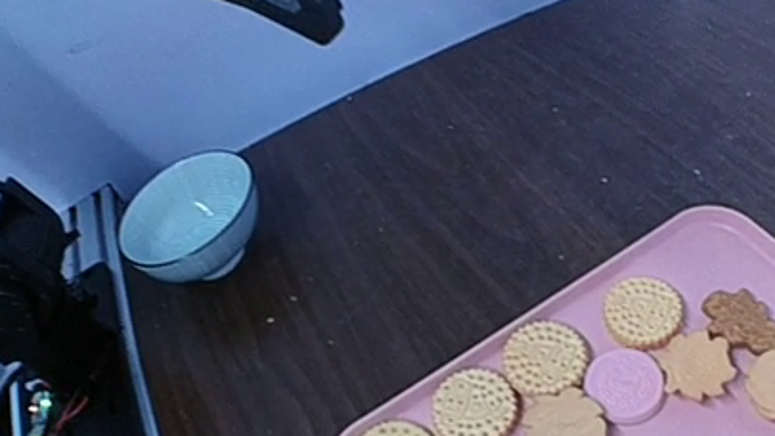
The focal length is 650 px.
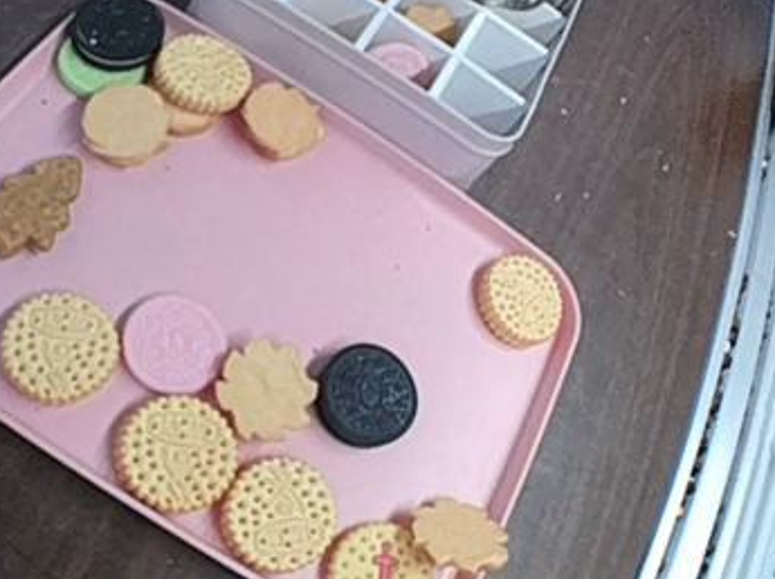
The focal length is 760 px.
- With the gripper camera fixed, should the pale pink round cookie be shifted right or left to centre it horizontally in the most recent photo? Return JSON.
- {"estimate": "right"}
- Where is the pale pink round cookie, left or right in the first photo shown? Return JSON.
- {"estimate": "right"}
